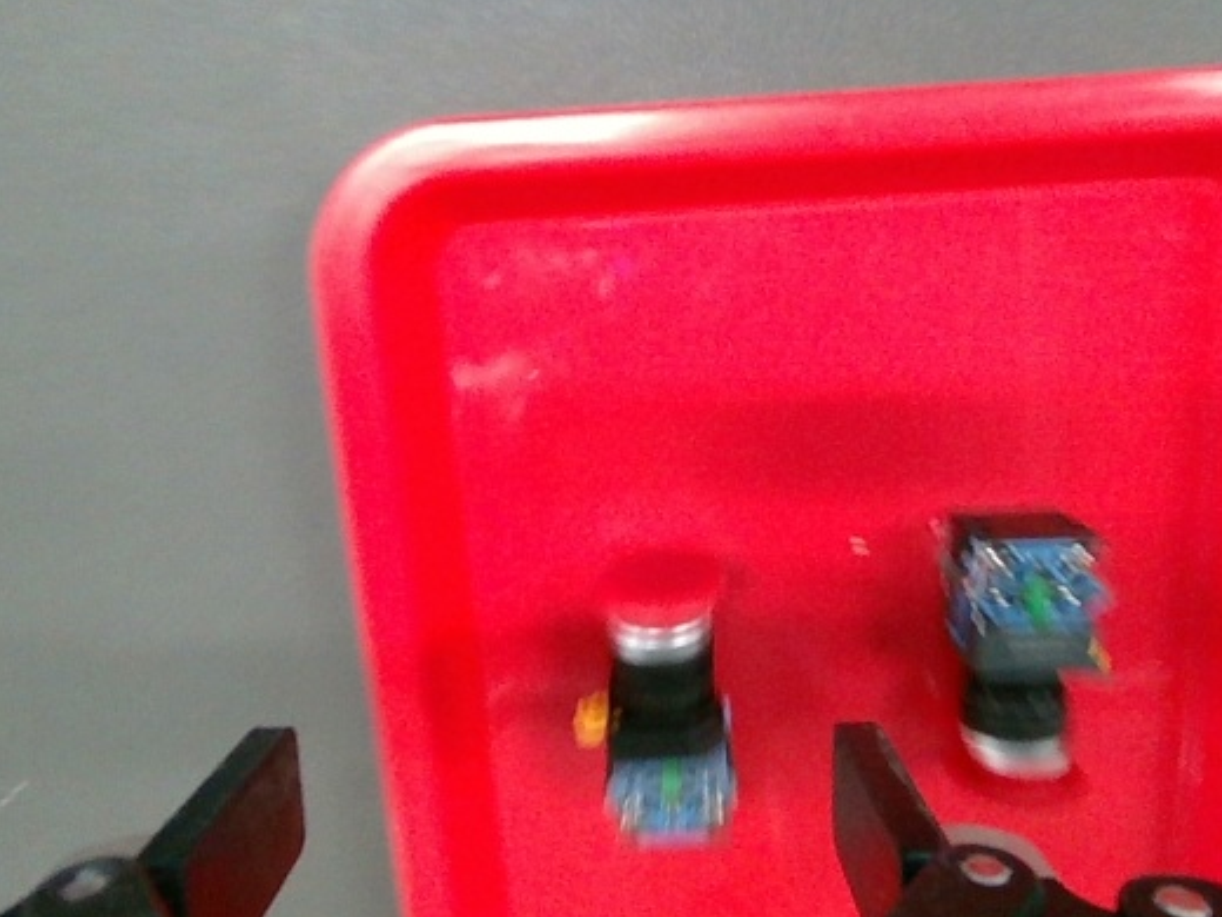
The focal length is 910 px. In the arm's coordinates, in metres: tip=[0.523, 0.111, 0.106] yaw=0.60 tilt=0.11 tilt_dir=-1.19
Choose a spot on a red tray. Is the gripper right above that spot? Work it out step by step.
Red tray: pixel (786, 330)
Going straight down, the gripper lands at: (600, 583)
Offset right in the picture ≈ 0.052 m
Offset up in the picture ≈ 0.072 m
Picture right, in the arm's axes = (cos(yaw), sin(yaw)) = (cos(0.60), sin(0.60)) = (0.825, 0.565)
Picture up, in the arm's axes = (-sin(yaw), cos(yaw)) = (-0.565, 0.825)
Move = offset right × picture right + offset up × picture up = 0.052 × (0.825, 0.565) + 0.072 × (-0.565, 0.825) = (0.002, 0.089) m
Goal = tip + move = (0.523, 0.111) + (0.002, 0.089) = (0.525, 0.200) m
Distance to move = √(0.002² + 0.089²) = 0.089 m
Lined up (within 0.02 m)? 0.089 ≥ 0.02, so no
